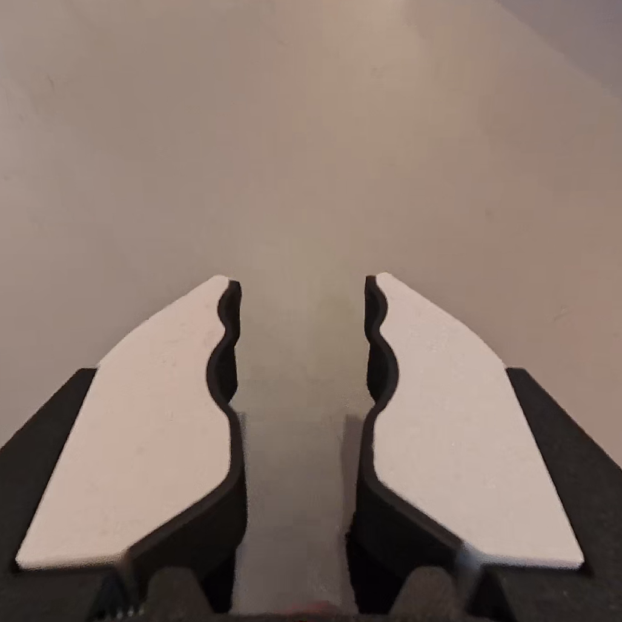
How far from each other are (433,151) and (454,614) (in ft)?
0.727

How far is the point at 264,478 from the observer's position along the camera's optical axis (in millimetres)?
172

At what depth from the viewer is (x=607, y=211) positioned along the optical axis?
230 millimetres

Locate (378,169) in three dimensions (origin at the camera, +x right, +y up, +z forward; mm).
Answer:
(33, 68, 235)

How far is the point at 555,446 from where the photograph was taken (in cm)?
7.7

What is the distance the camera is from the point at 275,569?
159 mm

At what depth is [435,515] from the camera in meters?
0.066

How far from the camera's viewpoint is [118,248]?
8.27 inches

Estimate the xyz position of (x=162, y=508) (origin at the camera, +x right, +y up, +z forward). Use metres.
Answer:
(-0.020, -0.027, 0.067)

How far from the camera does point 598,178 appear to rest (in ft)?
0.782

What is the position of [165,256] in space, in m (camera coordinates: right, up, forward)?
(-0.062, 0.023, 0.209)

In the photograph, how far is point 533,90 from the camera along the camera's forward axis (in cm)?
26.4

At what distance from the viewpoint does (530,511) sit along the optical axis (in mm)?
67
